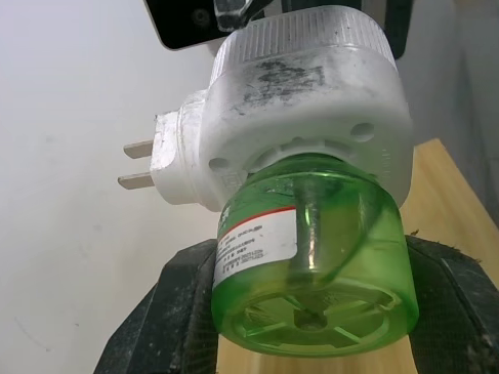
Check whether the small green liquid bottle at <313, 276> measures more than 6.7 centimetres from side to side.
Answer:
no
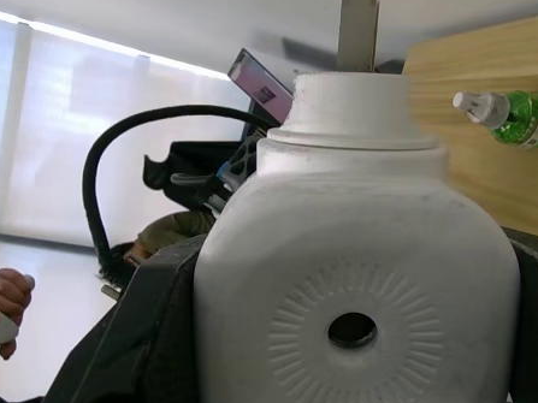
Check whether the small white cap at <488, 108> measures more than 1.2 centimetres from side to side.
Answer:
yes
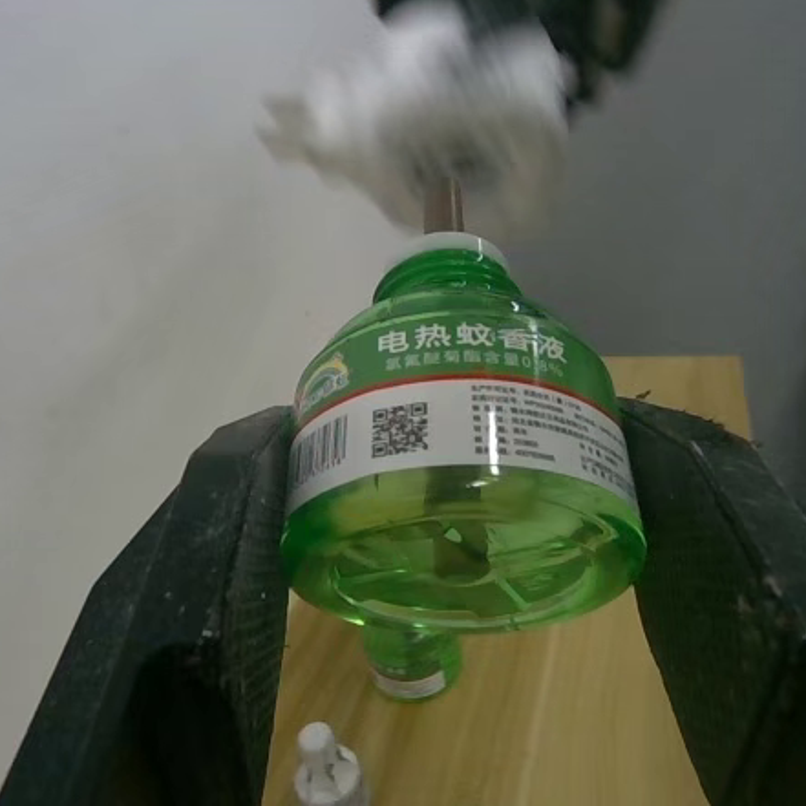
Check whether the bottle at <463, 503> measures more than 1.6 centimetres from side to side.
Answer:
yes
